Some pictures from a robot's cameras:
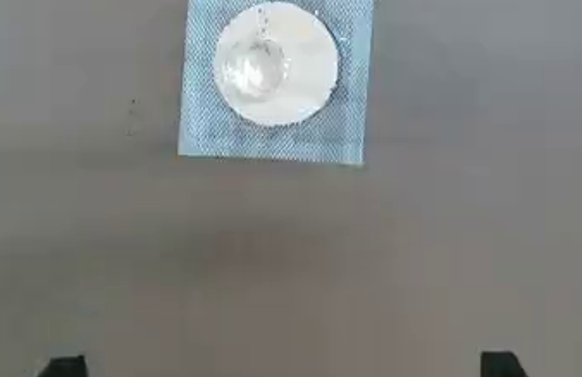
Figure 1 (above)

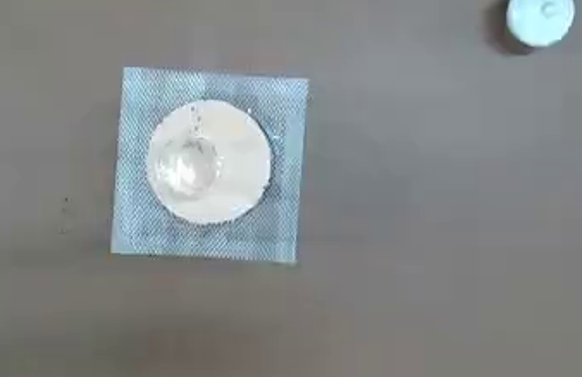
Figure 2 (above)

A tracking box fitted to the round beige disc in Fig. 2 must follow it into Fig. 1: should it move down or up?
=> up
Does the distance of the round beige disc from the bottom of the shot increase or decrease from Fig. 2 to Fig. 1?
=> increase
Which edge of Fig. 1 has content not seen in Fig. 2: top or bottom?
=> bottom
